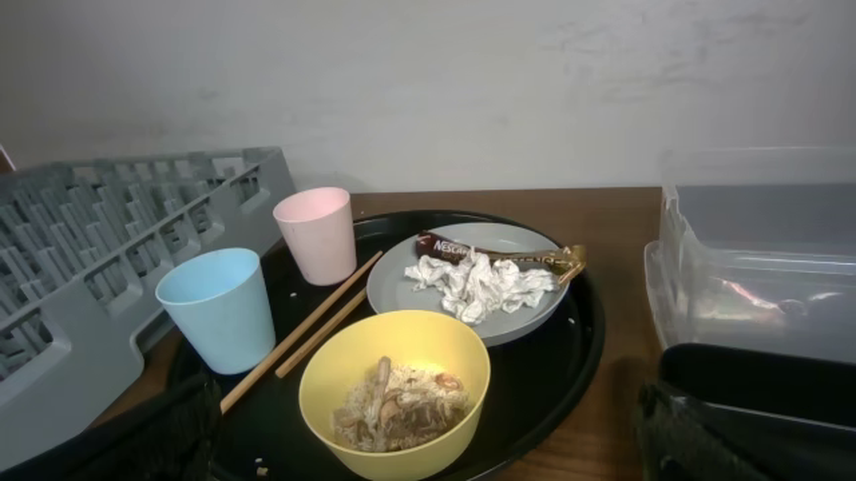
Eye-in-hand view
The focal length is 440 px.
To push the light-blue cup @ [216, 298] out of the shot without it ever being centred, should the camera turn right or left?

right

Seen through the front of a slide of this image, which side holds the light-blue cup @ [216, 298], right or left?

left

